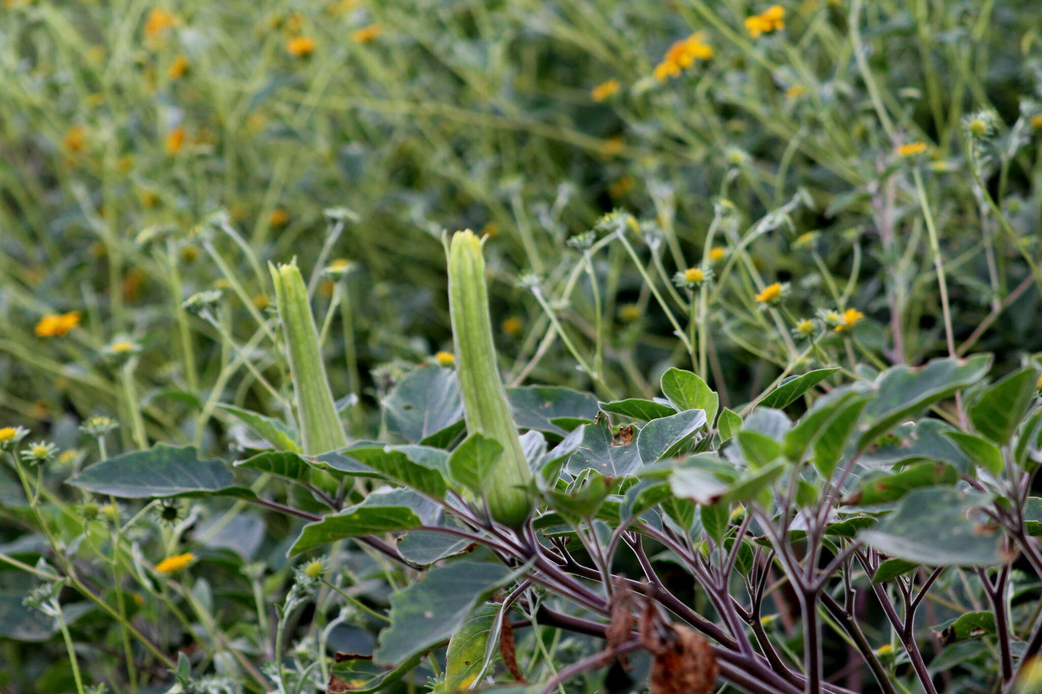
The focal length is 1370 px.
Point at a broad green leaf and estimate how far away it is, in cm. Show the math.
Position in the image: (160, 475)
Endpoints: (68, 481), (253, 495)
Size in the image = √((253 − 68)² + (495 − 481)²) = 186 px
Physical size ≈ 6.7 cm
Distance from the camera = focal length × physical size ÷ size in the image = 1370 × 6.7 ÷ 186 = 49.3 cm
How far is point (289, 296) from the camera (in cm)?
47.8
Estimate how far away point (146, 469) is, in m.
0.49
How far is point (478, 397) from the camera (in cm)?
42.1
